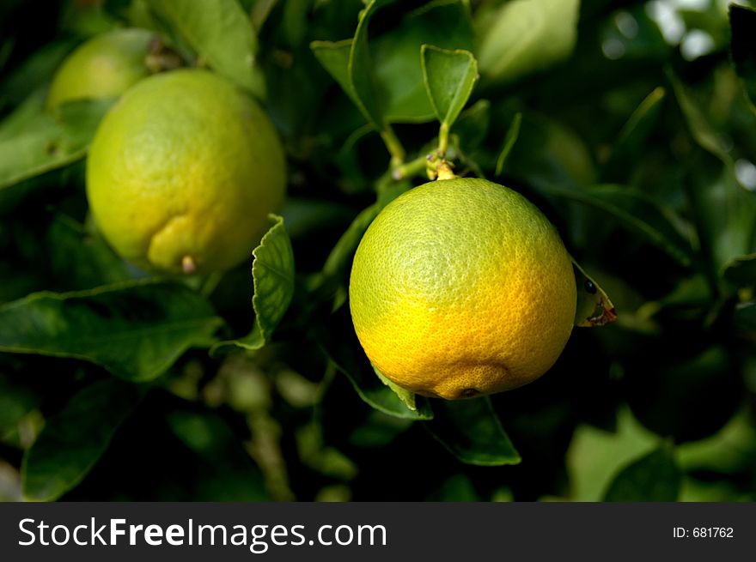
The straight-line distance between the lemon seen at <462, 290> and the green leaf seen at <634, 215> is 14.7 cm.
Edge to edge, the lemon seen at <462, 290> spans 6.8 cm.
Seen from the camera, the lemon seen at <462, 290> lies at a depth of 34.8 cm.
